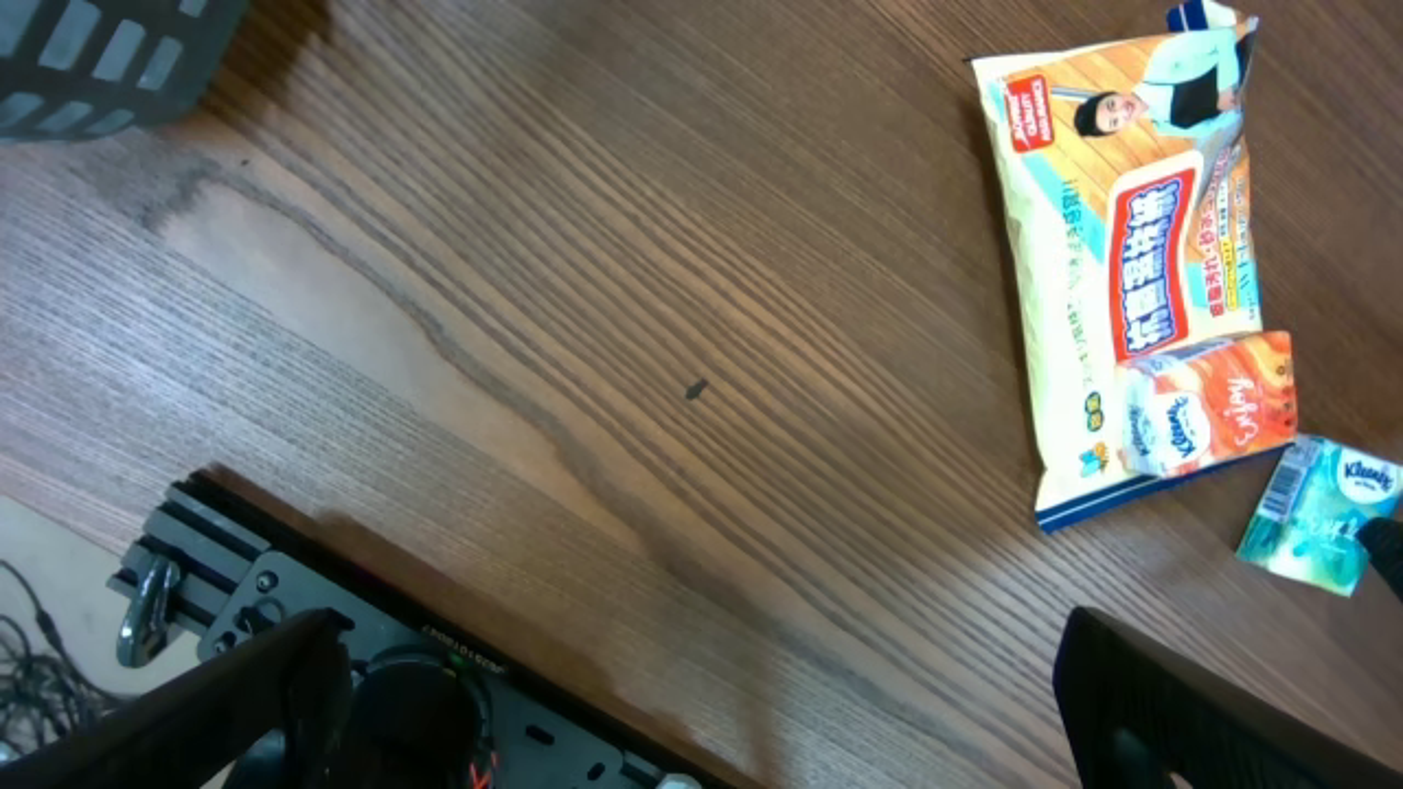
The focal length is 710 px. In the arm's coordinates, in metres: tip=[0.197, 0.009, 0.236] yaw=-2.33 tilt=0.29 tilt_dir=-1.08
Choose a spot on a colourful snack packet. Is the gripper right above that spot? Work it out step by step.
Colourful snack packet: pixel (1331, 489)
Spot straight below the gripper: (654, 370)
Gap right in the image ≈ 0.345 m
Gap up in the image ≈ -0.060 m
Image right, in the arm's axes = (cos(yaw), sin(yaw)) = (cos(-2.33), sin(-2.33)) = (-0.688, -0.725)
Image up, in the arm's axes = (-sin(yaw), cos(yaw)) = (0.725, -0.688)
Move = gap right * image right + gap up * image up = 0.345 * (-0.688, -0.725) + (-0.060) * (0.725, -0.688) = (-0.281, -0.209) m
New position = tip + move = (0.197, 0.009) + (-0.281, -0.209) = (-0.084, -0.200) m
Distance to move = sqrt((-0.281)^2 + (-0.209)^2) = 0.350 m
Lined up (within 0.02 m)? 0.350 >= 0.02, so no
